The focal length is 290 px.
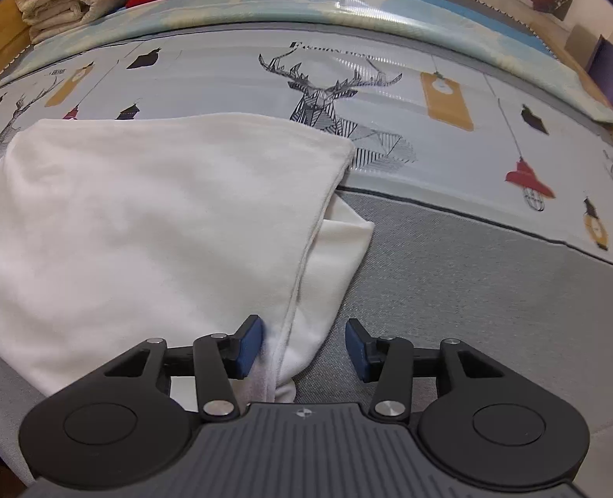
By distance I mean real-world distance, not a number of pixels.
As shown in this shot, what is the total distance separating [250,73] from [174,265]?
0.838 ft

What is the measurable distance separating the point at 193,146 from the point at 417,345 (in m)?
0.246

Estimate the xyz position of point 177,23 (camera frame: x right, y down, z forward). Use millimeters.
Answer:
(-242, -431, 387)

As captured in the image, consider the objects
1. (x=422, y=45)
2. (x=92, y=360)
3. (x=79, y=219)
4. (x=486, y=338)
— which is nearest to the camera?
(x=92, y=360)

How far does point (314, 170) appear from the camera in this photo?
0.220 metres

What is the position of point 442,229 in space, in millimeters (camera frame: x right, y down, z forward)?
(110, -16, 218)

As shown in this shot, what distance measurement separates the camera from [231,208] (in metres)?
0.204

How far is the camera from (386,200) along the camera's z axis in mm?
227

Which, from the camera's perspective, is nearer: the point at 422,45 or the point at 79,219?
the point at 79,219

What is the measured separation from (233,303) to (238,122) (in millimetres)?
172

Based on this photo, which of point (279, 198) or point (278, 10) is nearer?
point (279, 198)

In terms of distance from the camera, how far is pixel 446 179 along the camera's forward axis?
242mm

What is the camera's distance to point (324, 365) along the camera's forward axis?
0.171 m

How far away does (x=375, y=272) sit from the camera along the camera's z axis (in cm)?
20.0

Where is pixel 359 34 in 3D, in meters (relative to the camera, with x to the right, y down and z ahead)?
(0.086, -0.346, 0.371)

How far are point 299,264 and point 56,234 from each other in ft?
0.757

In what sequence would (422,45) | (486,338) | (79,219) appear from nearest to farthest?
(486,338), (79,219), (422,45)

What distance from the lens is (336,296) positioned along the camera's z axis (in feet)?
0.572

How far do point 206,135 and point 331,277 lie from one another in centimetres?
18.2

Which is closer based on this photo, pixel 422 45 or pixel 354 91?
pixel 354 91

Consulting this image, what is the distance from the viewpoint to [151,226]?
0.661ft

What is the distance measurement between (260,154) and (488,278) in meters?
0.214

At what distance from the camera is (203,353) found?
84mm
